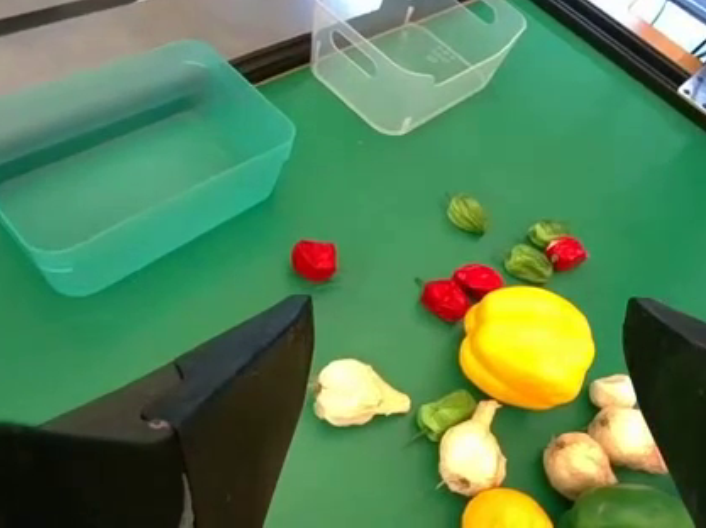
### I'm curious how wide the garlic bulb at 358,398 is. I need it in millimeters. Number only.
37

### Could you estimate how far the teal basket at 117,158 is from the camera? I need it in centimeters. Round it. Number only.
41

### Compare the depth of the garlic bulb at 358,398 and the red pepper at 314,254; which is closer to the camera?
garlic bulb

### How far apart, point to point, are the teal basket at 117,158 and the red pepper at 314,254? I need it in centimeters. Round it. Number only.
17

